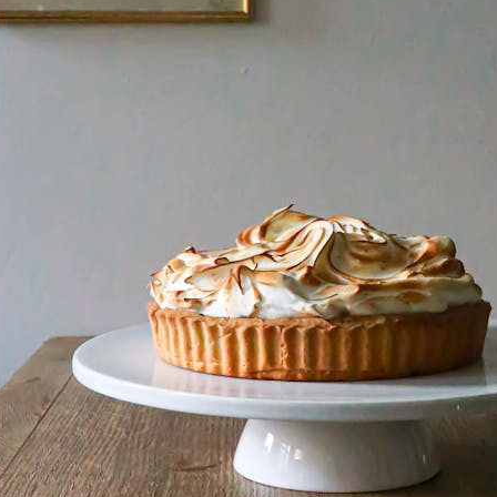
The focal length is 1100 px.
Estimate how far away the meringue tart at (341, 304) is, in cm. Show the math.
Edge pixels: (149, 306), (491, 306)
Physical size ≈ 25.6 cm
Apparent size = 491 − 149 = 342 px
Depth = focal length × physical size / apparent size = 1100 × 25.6 / 342 = 82.3 cm
